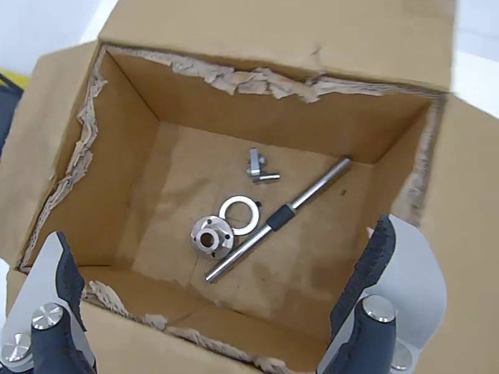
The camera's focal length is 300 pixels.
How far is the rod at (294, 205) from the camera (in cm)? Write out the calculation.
True span ≈ 22.9 cm
Edges: (206, 281), (348, 159)
Span in pixels = √((348 − 206)² + (281 − 159)²) = 187 px
Distance from the camera = focal length × true span ÷ span in pixels = 300 × 22.9 ÷ 187 = 36.7 cm
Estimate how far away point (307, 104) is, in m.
0.27
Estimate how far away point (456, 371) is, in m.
0.20
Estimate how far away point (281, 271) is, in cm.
36.6
